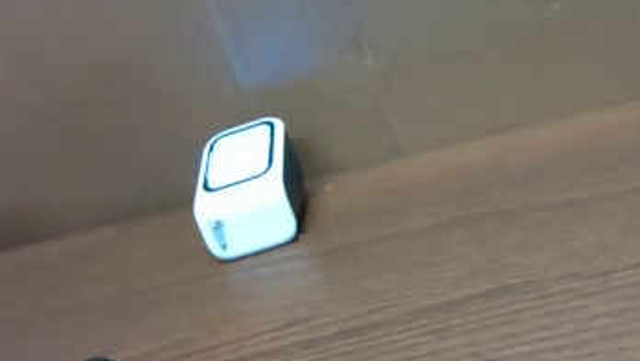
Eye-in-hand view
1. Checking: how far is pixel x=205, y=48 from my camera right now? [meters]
Roughly 0.662 meters.
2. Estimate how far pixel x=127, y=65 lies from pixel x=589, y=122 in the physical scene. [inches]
Roughly 19.7 inches.
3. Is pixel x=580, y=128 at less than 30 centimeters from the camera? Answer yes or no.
No
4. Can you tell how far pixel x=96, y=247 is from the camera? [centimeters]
Close to 75.8 centimeters.
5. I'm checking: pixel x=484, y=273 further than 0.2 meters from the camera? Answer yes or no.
Yes
